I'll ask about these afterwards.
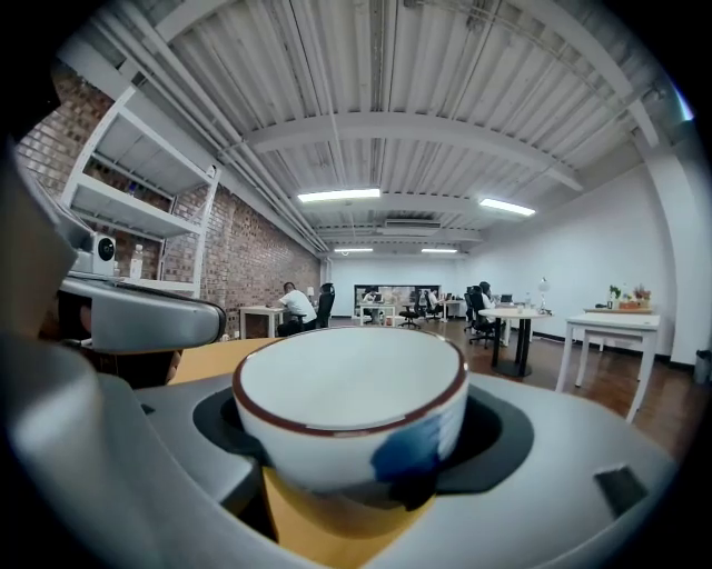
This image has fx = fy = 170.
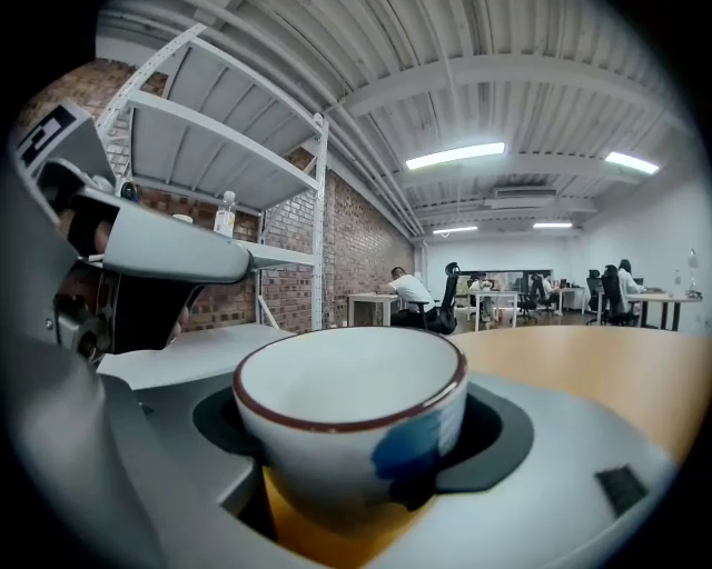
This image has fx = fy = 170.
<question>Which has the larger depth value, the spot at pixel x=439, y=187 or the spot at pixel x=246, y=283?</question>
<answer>spot at pixel x=439, y=187</answer>
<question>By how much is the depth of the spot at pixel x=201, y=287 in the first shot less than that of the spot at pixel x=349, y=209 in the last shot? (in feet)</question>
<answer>2.3</answer>
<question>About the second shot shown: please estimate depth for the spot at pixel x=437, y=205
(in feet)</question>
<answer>11.6</answer>
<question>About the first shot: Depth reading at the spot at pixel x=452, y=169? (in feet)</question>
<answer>6.8</answer>
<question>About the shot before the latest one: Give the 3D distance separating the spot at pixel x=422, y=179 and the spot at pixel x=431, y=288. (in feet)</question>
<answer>10.2</answer>
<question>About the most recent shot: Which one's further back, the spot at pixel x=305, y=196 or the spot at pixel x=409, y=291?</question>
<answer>spot at pixel x=409, y=291</answer>
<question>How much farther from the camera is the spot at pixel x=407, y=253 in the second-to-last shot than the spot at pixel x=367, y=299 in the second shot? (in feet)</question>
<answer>8.7</answer>
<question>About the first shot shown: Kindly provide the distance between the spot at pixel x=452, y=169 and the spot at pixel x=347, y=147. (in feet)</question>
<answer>5.3</answer>
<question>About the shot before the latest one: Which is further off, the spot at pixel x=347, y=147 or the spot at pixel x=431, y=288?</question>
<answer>spot at pixel x=431, y=288</answer>
